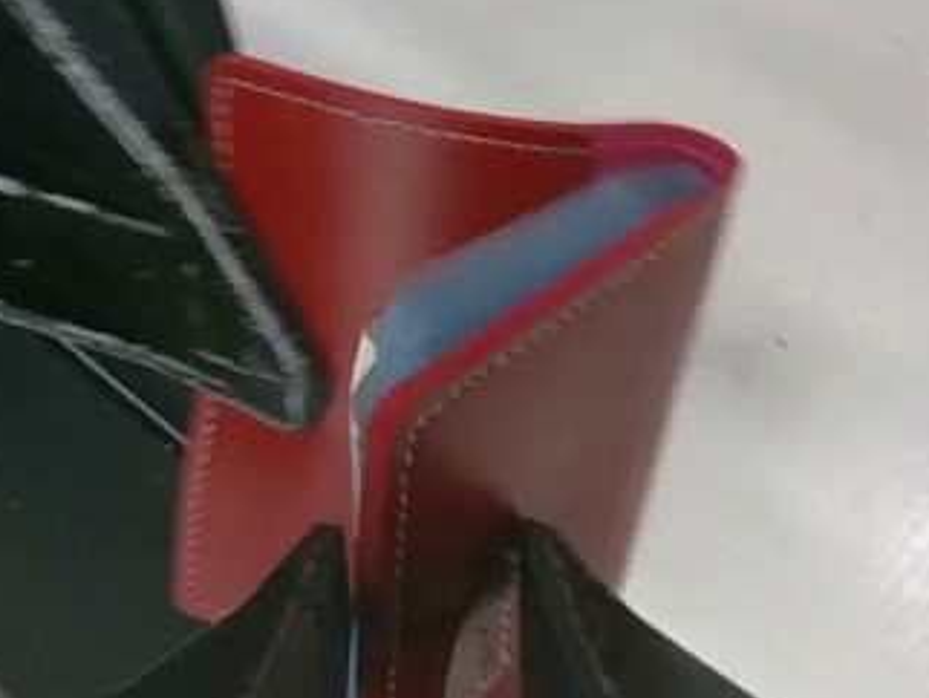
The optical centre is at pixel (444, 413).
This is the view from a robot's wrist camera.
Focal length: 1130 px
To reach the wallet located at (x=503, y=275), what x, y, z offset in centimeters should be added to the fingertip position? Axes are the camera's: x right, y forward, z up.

(0.8, -1.5, 3.4)

